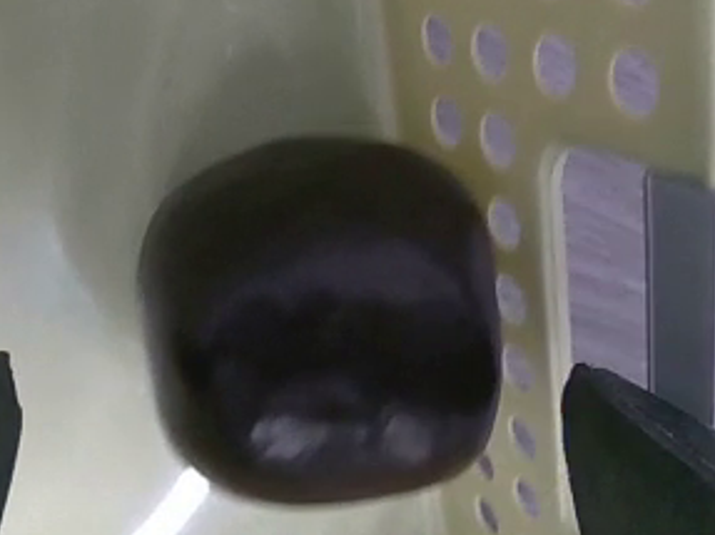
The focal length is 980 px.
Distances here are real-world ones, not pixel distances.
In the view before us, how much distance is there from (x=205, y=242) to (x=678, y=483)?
7.6 centimetres

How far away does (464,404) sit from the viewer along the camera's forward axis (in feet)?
0.501

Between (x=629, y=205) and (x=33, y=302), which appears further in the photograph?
(x=629, y=205)

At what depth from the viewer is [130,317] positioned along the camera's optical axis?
182 mm

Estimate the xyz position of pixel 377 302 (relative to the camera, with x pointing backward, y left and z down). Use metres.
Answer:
(-0.144, -0.003, 0.005)

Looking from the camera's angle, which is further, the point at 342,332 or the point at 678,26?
the point at 342,332

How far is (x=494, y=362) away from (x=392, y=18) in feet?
0.212

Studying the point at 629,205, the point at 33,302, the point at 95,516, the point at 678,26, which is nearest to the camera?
the point at 678,26

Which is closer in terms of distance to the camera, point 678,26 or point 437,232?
point 678,26

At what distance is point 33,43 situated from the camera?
158 mm

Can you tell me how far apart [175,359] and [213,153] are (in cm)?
4.7

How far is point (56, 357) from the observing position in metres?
0.179

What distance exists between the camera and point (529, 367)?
17.4cm

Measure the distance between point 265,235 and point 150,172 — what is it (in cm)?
4.0

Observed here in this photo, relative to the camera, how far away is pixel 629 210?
0.227 metres

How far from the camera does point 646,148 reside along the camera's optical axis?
12.9cm

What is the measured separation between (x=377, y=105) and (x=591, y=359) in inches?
3.55

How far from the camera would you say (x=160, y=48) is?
6.58 inches

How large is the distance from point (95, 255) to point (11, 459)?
4.5cm

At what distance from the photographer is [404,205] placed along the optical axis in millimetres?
149

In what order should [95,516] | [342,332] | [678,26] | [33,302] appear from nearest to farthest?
[678,26] → [342,332] → [33,302] → [95,516]

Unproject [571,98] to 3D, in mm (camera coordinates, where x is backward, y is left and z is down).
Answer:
(-139, -30, -24)

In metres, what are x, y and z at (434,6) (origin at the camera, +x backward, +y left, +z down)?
(-0.162, -0.013, -0.043)
